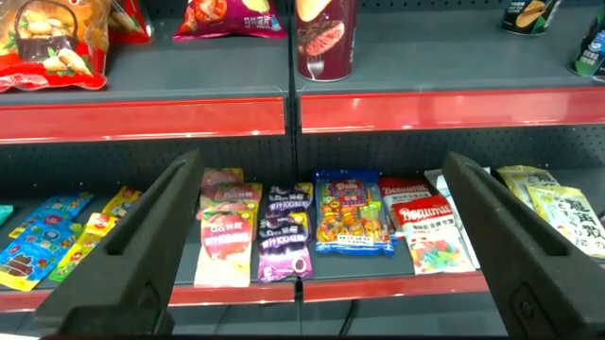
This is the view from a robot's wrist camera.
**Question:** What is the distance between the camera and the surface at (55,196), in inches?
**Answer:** Roughly 30.4 inches.

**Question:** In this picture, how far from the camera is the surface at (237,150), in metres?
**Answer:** 0.736 metres or so.

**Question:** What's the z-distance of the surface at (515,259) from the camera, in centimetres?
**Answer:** That's 8.4 centimetres.

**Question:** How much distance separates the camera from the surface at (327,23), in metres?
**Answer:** Approximately 0.301 metres.

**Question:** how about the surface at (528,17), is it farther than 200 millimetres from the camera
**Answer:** Yes.

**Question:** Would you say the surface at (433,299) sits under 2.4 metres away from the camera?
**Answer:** Yes.

